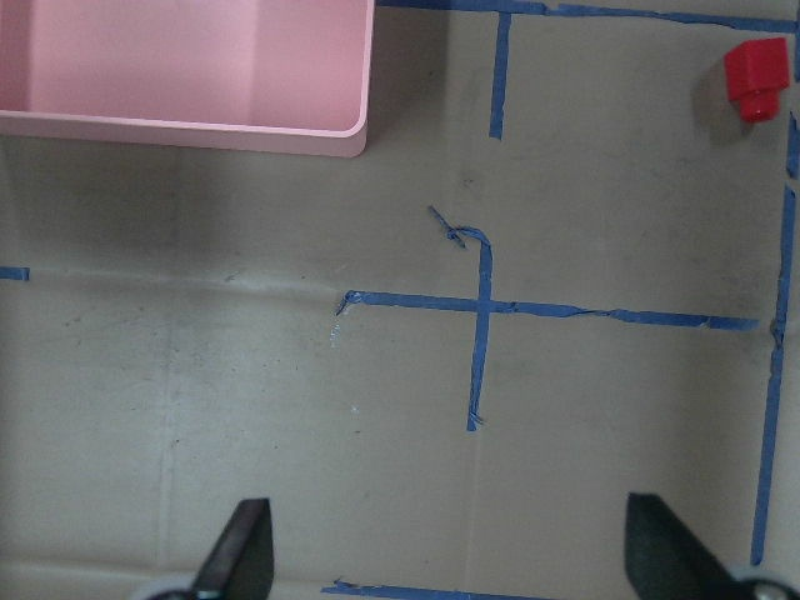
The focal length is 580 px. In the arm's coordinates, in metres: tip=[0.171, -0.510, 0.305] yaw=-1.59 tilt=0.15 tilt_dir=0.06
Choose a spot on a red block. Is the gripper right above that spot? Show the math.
Red block: at (756, 65)
Going straight down, the gripper lands at: (424, 385)
Gap right in the picture ≈ 0.252 m
Gap up in the picture ≈ 0.237 m
Picture right, in the arm's axes = (cos(yaw), sin(yaw)) = (cos(-1.59), sin(-1.59)) = (-0.019, -1.000)
Picture up, in the arm's axes = (-sin(yaw), cos(yaw)) = (1.000, -0.019)
Move = gap right * picture right + gap up * picture up = 0.252 * (-0.019, -1.000) + 0.237 * (1.000, -0.019) = (0.232, -0.257) m
Target = tip + move = (0.171, -0.510) + (0.232, -0.257) = (0.403, -0.767) m
Distance to move = sqrt(0.232^2 + (-0.257)^2) = 0.346 m
Lined up (within 0.02 m)? 0.346 >= 0.02, so no
